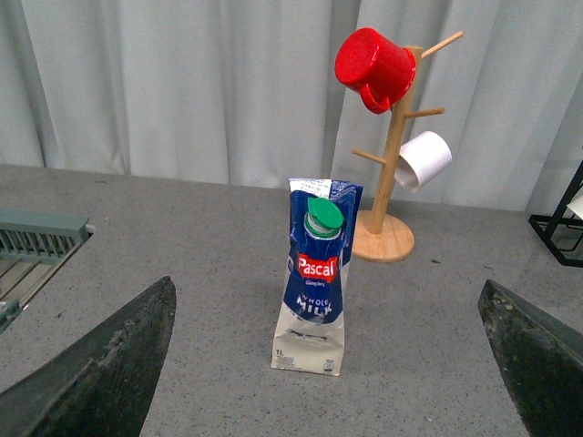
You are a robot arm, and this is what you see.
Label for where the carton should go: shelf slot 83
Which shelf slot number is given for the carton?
The carton should go in shelf slot 83.
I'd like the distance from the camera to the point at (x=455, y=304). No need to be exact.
Roughly 49 cm from the viewpoint.
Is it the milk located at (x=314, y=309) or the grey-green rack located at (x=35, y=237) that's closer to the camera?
It looks like the milk is nearer.
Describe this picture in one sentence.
A blue and white carton with a green cap stands on a grey surface in front of a stand holding a red mug and a white mug, with racks partly visible at the left and right edges.
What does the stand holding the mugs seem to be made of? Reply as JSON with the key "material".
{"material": "wood"}
